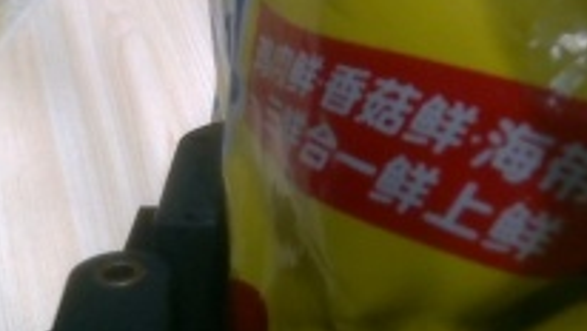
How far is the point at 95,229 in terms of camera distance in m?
0.24

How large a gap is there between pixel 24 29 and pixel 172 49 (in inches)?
3.81

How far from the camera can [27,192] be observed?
8.72 inches

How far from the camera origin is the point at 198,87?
0.35m

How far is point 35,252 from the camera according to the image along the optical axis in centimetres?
21.2

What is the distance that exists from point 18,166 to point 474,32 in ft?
0.69

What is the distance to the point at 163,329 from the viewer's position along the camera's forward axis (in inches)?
2.61

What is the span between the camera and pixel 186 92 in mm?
334

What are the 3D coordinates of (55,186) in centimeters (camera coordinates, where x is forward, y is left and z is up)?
(23.3, 9.1, -0.8)

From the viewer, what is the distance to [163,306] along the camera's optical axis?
6.9cm

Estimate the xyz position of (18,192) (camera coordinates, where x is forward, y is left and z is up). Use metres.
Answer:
(0.219, 0.100, -0.010)

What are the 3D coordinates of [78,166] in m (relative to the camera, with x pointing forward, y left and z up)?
(0.247, 0.088, 0.000)

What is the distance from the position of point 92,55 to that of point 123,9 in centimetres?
5.3

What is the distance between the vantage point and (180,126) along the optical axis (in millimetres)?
313

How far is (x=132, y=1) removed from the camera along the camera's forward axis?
344 mm
